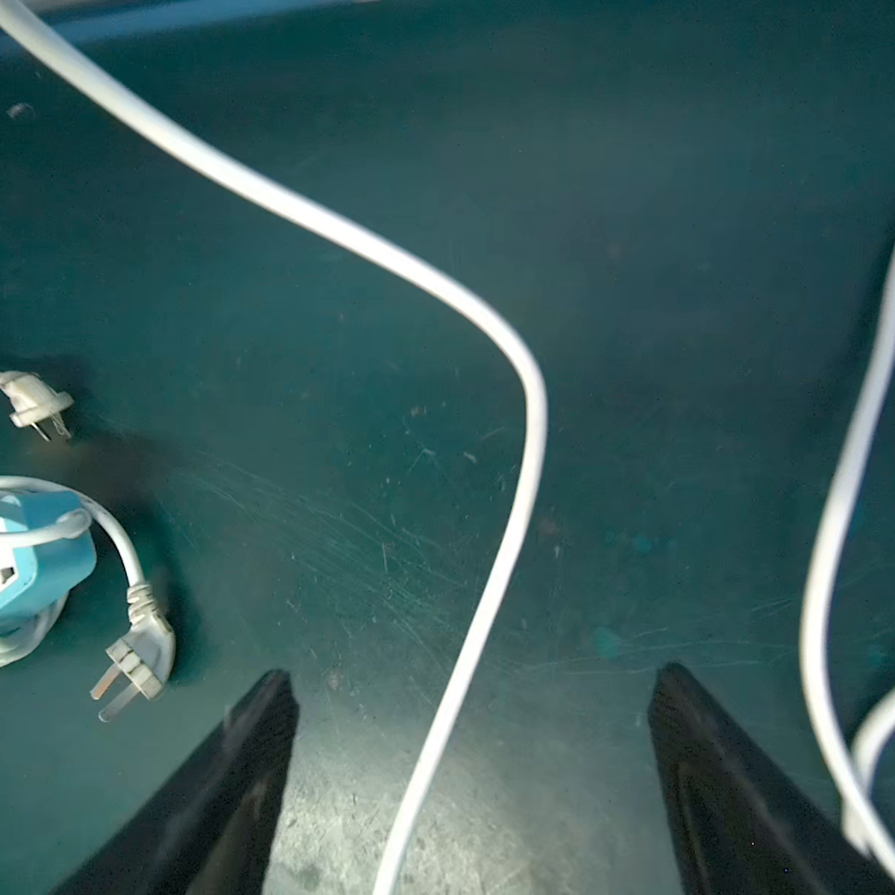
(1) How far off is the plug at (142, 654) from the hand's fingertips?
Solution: 26 cm
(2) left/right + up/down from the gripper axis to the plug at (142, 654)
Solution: left by 18 cm, then down by 14 cm
